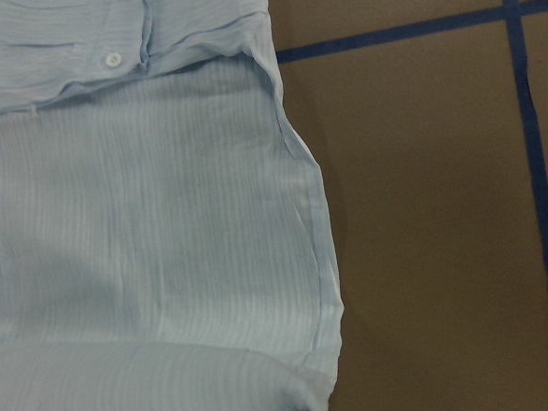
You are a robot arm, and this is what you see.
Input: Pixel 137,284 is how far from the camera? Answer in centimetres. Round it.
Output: I'd say 33 cm.
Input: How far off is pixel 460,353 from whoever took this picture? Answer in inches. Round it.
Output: I'd say 11 in.
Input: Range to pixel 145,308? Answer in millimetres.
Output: Approximately 331 mm.
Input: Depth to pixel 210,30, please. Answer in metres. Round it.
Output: Looks like 0.33 m.
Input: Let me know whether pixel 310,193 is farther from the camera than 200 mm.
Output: Yes.
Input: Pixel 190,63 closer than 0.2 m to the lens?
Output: No.
